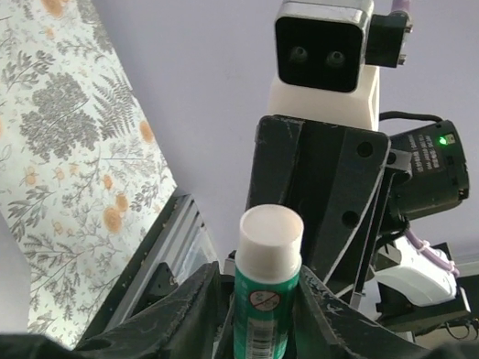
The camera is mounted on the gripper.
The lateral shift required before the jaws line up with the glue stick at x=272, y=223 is 0.6 cm right.
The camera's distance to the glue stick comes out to 11.1 cm.
